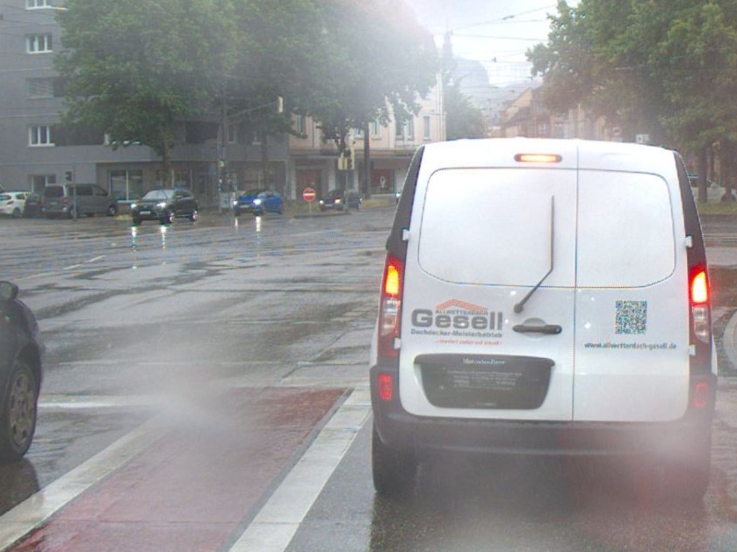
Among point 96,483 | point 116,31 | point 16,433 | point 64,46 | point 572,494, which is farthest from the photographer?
point 64,46

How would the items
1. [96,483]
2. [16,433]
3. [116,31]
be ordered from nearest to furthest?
[96,483], [16,433], [116,31]

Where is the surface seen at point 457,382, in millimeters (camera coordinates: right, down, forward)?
(428, 488, 6848)

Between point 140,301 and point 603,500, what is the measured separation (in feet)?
47.0

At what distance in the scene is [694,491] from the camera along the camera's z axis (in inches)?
262

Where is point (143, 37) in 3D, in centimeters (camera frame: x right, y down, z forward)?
(-1186, -1215, 7697)

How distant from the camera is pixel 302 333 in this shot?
22.6 ft

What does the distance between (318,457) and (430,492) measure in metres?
1.71

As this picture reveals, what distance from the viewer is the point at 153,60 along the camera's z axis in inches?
3064

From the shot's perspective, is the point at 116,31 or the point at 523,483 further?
the point at 116,31

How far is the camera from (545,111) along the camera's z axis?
6.77m

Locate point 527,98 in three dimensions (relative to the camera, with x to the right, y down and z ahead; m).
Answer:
(0.77, -0.82, 6.82)

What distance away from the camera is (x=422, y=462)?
7071 mm

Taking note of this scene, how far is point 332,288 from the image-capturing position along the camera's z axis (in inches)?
274

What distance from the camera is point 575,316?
676 cm

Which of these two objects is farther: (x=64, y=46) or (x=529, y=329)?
(x=64, y=46)

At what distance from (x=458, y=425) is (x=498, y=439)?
0.70 ft

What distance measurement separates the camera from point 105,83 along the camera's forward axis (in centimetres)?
7799

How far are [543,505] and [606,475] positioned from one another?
1.45 feet

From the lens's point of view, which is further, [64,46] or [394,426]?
[64,46]

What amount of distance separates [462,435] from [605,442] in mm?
688

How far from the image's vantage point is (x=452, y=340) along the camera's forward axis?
6.88m

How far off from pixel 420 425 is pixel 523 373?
0.54 metres
